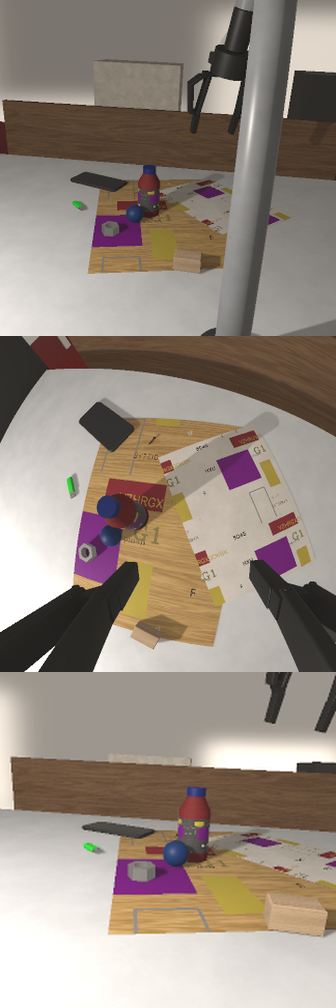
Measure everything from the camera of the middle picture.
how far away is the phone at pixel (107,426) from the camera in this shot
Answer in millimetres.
Maybe 403 millimetres.
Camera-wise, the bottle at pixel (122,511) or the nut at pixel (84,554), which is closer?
The bottle is nearer.
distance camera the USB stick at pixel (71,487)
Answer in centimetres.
That's 39.2 centimetres.
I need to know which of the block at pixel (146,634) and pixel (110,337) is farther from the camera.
It would be pixel (110,337).
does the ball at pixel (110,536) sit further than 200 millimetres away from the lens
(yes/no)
Yes
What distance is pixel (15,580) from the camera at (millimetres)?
Somewhere near 399 millimetres.
